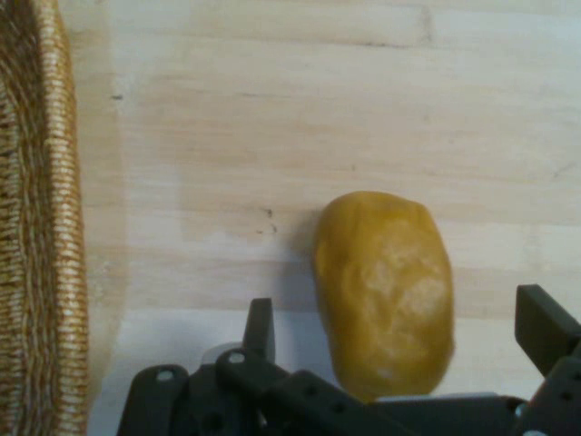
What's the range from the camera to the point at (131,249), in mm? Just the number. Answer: 258
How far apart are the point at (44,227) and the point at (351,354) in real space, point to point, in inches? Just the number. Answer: 5.8
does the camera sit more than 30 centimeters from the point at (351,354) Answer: No.
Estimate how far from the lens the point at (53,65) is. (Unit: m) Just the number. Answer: 0.201
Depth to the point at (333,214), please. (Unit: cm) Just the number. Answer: 23.0
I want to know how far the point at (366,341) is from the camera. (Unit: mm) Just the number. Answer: 202
